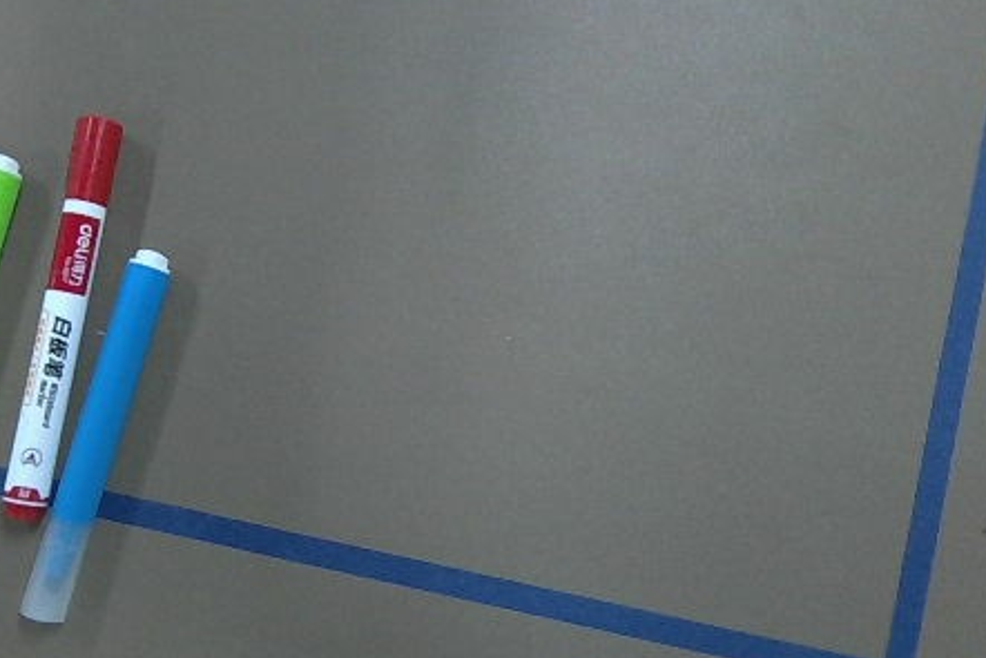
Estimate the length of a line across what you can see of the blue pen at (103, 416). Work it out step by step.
Actual size ≈ 13.3 cm
Endpoints: (41, 620), (154, 253)
Size in the image = √((154 − 41)² + (620 − 253)²) = 384 px
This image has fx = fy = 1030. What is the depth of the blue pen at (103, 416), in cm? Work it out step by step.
Depth = focal length × actual size / size in the image = 1030 × 13.3 / 384 = 35.7 cm
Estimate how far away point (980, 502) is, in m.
0.358
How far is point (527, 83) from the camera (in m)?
0.374
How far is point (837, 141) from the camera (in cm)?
36.9
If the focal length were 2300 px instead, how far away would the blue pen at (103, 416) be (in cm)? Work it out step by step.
Depth = focal length × actual size / size in the image = 2300 × 13.3 / 384 = 79.7 cm
